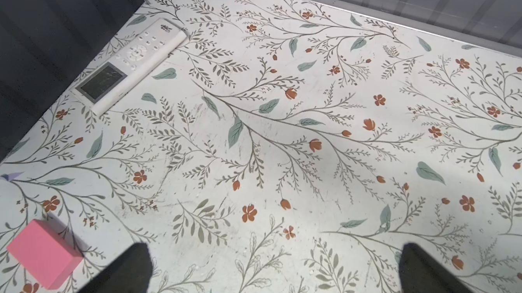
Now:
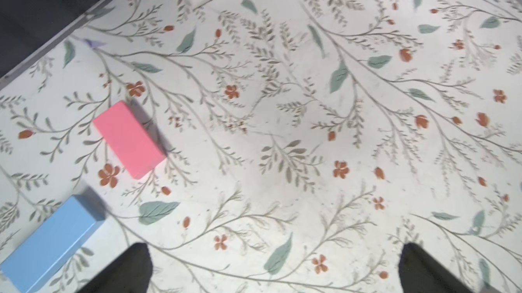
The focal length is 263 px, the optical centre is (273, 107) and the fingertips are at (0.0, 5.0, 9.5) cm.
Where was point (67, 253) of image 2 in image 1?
out of view
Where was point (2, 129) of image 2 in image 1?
out of view
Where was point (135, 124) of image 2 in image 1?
[49, 237]
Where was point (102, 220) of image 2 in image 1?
out of view
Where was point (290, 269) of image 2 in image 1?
out of view
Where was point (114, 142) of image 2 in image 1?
[28, 261]
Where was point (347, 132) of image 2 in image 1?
[250, 176]
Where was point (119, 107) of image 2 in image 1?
[32, 227]
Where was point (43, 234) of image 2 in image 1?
out of view
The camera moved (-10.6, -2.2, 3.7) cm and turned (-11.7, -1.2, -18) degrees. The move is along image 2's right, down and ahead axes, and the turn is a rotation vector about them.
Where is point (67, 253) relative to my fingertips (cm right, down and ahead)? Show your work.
In image 1: out of view, so can't triangulate
Depth ≈ 19.6 cm
Right of the camera ≈ -15.4 cm
Down from the camera ≈ 10.3 cm
From the fingertips = (right, down, depth) - fingertips = (-15.4, 10.3, 19.6) - (0.0, 5.0, 9.5) = (-15.4, 5.3, 10.1) cm
If I closed now, would that point be between the fingertips? no
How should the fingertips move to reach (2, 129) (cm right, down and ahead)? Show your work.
In image 1: out of view, so can't triangulate
Depth ≈ 22.5 cm
Right of the camera = (x - centre x) · depth / focal length = (2 - 273) · 22.5 / 263 = -23.2 cm
Down from the camera = (y - centre y) · depth / focal length = (129 - 107) · 22.5 / 263 = 1.9 cm
From the fingertips = (right, down, depth) - fingertips = (-23.2, 1.9, 22.5) - (0.0, 5.0, 9.5) = (-23.2, -3.1, 13.0) cm
If I closed now, would that point be between the fingertips? no
